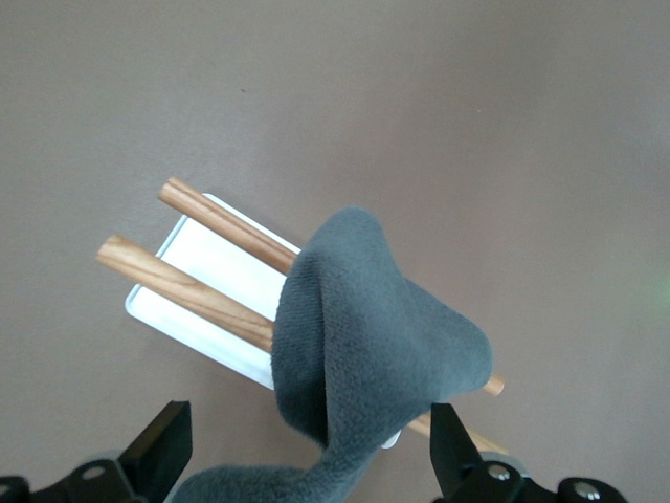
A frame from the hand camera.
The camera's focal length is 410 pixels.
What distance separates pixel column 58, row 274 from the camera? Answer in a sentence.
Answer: The depth at pixel column 58, row 274 is 284 millimetres.
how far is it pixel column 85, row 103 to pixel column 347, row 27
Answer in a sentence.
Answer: The real-world distance between pixel column 85, row 103 and pixel column 347, row 27 is approximately 228 millimetres.
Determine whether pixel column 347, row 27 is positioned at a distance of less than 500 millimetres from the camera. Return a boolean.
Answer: true
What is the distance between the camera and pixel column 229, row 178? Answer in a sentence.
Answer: The depth of pixel column 229, row 178 is 324 millimetres.
